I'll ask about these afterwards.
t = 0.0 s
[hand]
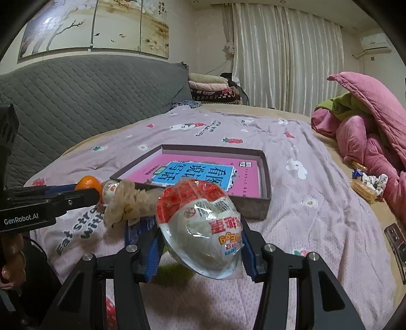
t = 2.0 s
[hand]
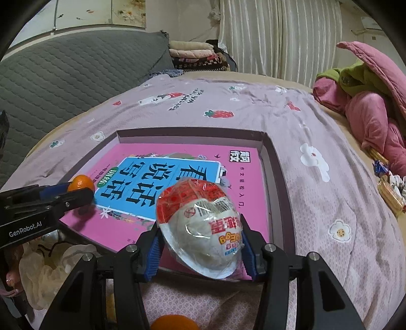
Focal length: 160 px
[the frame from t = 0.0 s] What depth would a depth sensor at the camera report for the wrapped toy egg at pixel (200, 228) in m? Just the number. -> 0.08
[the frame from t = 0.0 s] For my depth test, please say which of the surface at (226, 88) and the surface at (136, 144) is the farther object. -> surface at (226, 88)
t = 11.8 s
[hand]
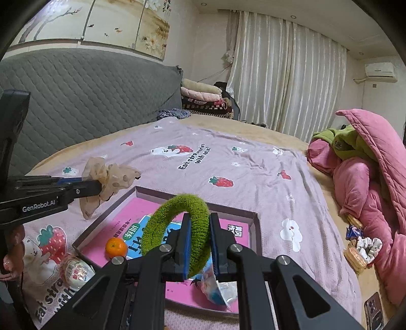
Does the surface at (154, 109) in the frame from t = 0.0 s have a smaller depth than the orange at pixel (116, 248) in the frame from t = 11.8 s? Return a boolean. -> False
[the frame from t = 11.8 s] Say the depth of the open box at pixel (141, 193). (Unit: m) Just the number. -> 0.37
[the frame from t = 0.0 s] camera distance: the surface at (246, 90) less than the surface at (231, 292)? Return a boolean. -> False
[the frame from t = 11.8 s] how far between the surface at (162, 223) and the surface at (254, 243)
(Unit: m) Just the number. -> 0.20
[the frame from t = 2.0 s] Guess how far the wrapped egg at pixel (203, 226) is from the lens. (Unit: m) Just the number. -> 0.08
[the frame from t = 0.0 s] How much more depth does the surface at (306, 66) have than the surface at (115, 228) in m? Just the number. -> 1.47
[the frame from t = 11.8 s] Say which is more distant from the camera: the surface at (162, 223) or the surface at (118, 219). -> surface at (118, 219)
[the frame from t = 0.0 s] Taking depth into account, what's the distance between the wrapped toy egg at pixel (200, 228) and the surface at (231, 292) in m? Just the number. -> 0.11
